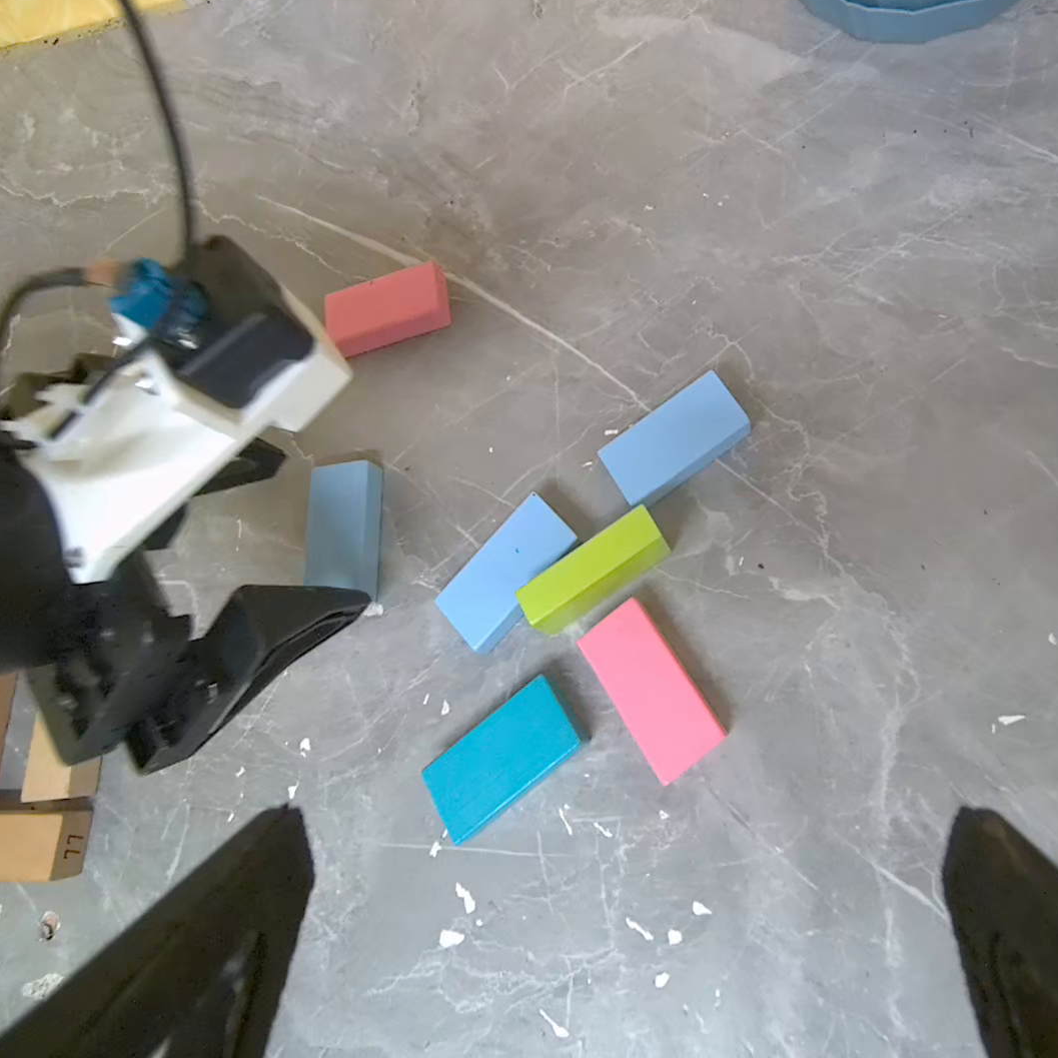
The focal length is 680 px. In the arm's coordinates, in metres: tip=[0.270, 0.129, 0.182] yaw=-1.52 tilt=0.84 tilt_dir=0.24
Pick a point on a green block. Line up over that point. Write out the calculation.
Green block: pixel (592, 569)
Where the gripper would land: (710, 778)
Offset right in the picture ~ -0.039 m
Offset up in the picture ~ 0.070 m
Picture right, in the arm's axes = (cos(yaw), sin(yaw)) = (cos(-1.52), sin(-1.52)) = (0.051, -0.999)
Picture up, in the arm's axes = (-sin(yaw), cos(yaw)) = (0.999, 0.051)
Move = offset right * picture right + offset up * picture up = -0.039 * (0.051, -0.999) + 0.070 * (0.999, 0.051) = (0.068, 0.043) m
Goal = tip + move = (0.270, 0.129) + (0.068, 0.043) = (0.338, 0.172) m
Length of the move = sqrt(0.068**2 + 0.043**2) = 0.080 m
Lined up before moving (within 0.02 m)? 0.080 >= 0.02, so no
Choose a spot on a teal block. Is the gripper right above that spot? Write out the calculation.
Teal block: pixel (500, 757)
Where the gripper would land: (710, 778)
Offset right in the picture ~ -0.078 m
Offset up in the picture ~ 0.007 m
Picture right, in the arm's axes = (cos(yaw), sin(yaw)) = (cos(-1.52), sin(-1.52)) = (0.051, -0.999)
Picture up, in the arm's axes = (-sin(yaw), cos(yaw)) = (0.999, 0.051)
Move = offset right * picture right + offset up * picture up = -0.078 * (0.051, -0.999) + 0.007 * (0.999, 0.051) = (0.003, 0.078) m
Goal = tip + move = (0.270, 0.129) + (0.003, 0.078) = (0.273, 0.207) m
Length of the move = sqrt(0.003**2 + 0.078**2) = 0.078 m
Lined up (within 0.02 m)? 0.078 >= 0.02, so no
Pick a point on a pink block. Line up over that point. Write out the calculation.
Pink block: pixel (649, 687)
Where the gripper would land: (710, 778)
Offset right in the picture ~ -0.020 m
Offset up in the picture ~ 0.030 m
Picture right, in the arm's axes = (cos(yaw), sin(yaw)) = (cos(-1.52), sin(-1.52)) = (0.051, -0.999)
Picture up, in the arm's axes = (-sin(yaw), cos(yaw)) = (0.999, 0.051)
Move = offset right * picture right + offset up * picture up = -0.020 * (0.051, -0.999) + 0.030 * (0.999, 0.051) = (0.029, 0.022) m
Goal = tip + move = (0.270, 0.129) + (0.029, 0.022) = (0.299, 0.151) m
Length of the move = sqrt(0.029**2 + 0.022**2) = 0.036 m
Lined up before moving (within 0.02 m)? 0.036 >= 0.02, so no
